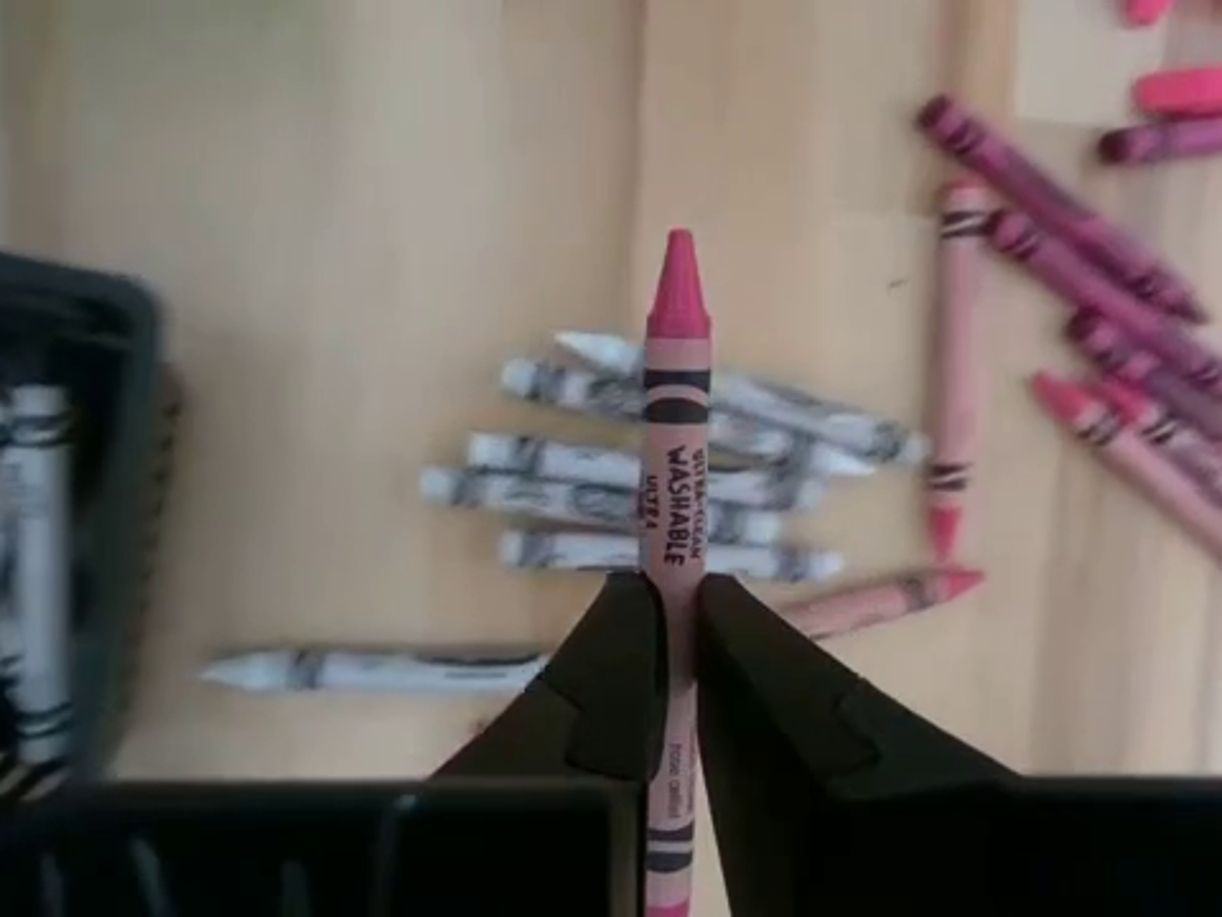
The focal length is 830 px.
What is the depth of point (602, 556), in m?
0.188
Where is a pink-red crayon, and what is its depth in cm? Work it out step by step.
Position in the image: (948, 123)
Endpoints: (925, 106), (1201, 319)
Span in pixels = sqrt((1201 - 925)^2 + (319 - 106)^2) = 349 px
Actual span ≈ 9.0 cm
Depth = focal length * actual span / span in pixels = 830 * 9.0 / 349 = 21.4 cm
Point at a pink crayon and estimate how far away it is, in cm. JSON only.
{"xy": [1022, 240], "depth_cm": 19.9}
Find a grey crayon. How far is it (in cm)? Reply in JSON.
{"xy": [591, 505], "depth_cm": 18.8}
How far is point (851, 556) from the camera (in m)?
0.204
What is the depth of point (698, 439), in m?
0.102
